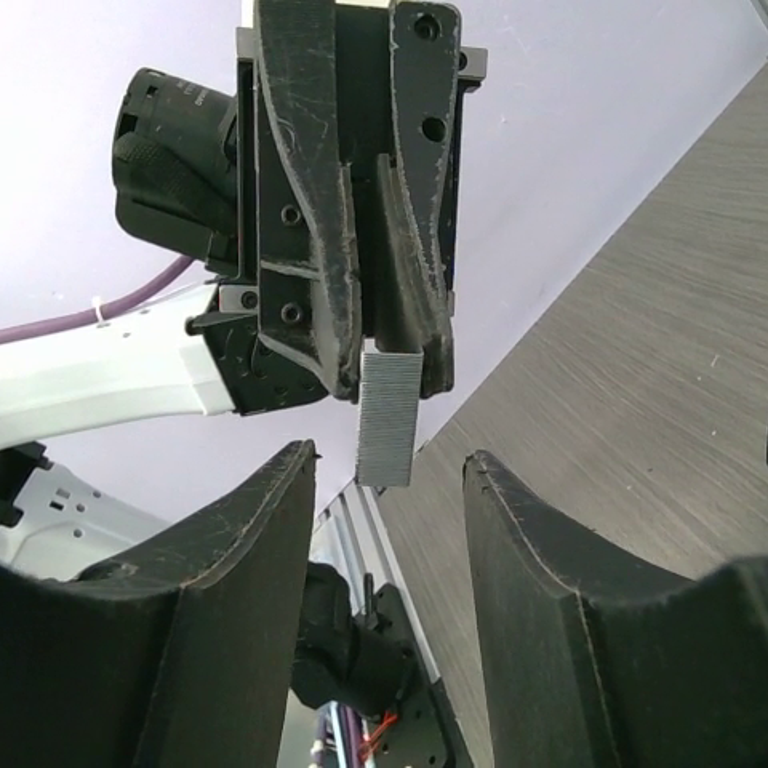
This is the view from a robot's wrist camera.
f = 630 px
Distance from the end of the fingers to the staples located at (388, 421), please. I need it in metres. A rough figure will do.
Approximately 0.02 m.
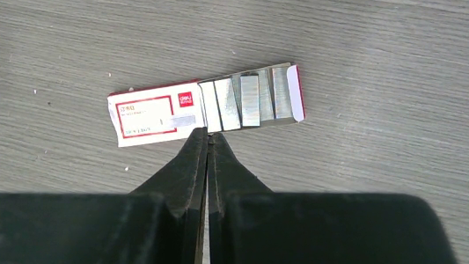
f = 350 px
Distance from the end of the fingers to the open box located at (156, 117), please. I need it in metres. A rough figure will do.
Approximately 0.10 m.
